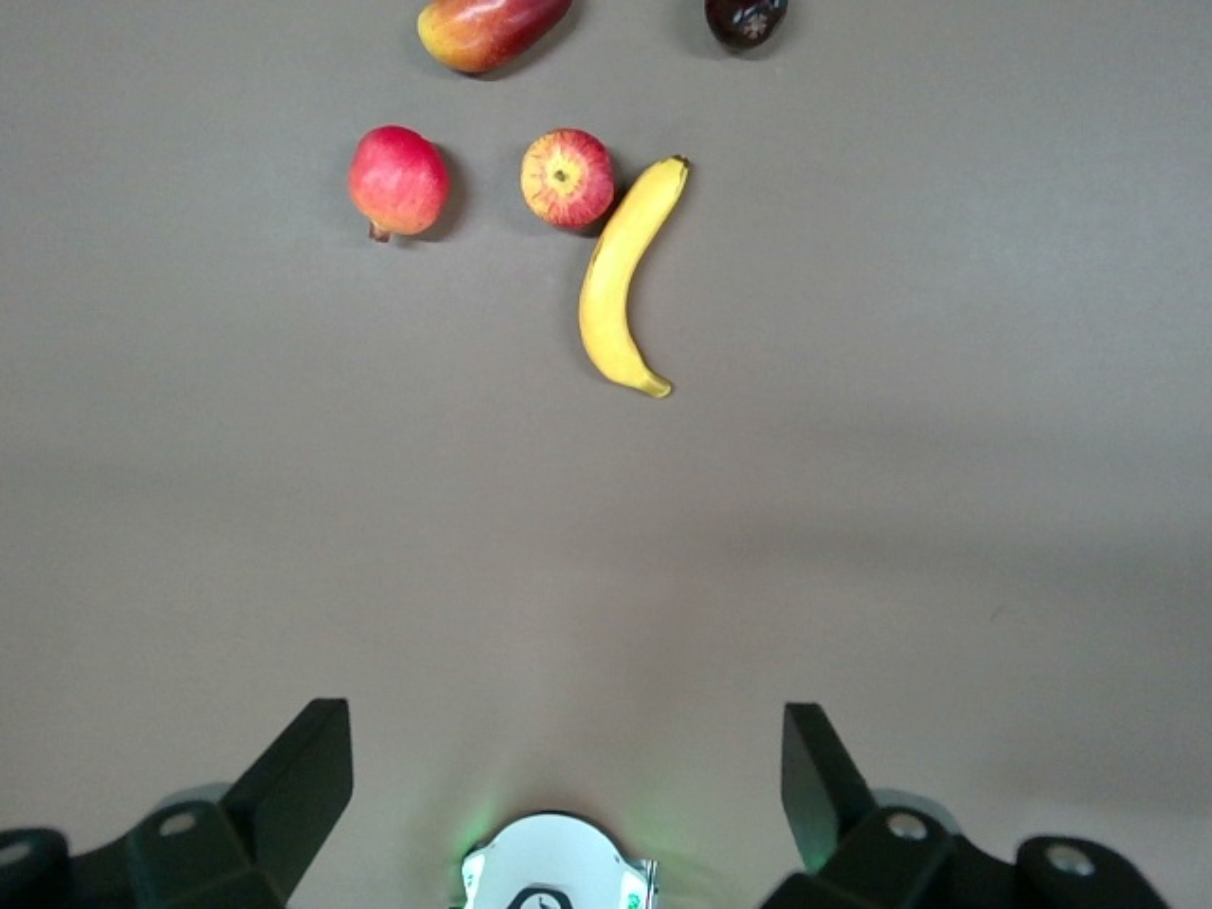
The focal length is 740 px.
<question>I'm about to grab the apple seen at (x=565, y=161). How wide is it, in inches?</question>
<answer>2.7 in</answer>
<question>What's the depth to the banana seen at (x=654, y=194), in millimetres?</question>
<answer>571 mm</answer>
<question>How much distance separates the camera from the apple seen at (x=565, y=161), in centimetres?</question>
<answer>54.4 cm</answer>
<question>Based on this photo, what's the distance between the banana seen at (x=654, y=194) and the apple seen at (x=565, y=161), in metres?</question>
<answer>0.074 m</answer>
